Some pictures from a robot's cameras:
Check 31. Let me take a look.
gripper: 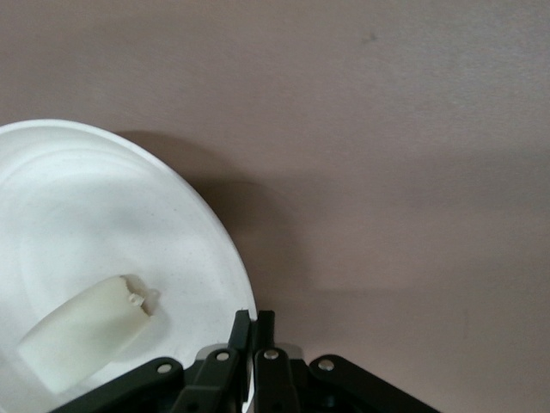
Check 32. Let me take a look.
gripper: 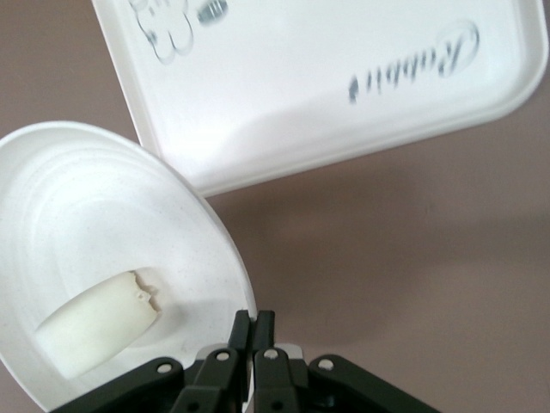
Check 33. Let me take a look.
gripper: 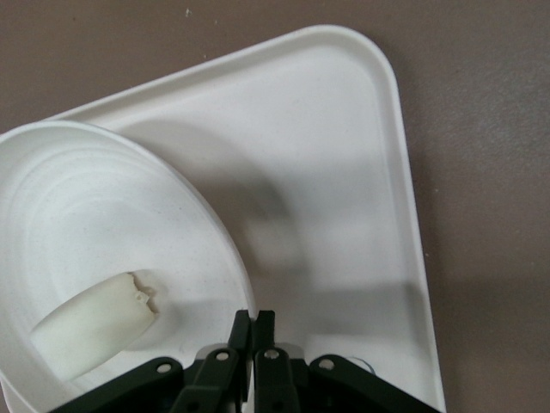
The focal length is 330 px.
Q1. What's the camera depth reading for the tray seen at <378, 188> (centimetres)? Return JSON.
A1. {"result_cm": 15.4}

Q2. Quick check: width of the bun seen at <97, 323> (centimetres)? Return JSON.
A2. {"result_cm": 3.6}

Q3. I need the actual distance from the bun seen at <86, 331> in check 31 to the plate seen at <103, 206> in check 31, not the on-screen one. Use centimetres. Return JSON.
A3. {"result_cm": 6.2}

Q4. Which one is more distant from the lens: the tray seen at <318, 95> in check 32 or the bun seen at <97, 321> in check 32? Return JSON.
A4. {"result": "tray"}

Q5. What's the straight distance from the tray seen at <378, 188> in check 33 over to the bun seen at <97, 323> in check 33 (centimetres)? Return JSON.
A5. {"result_cm": 15.3}

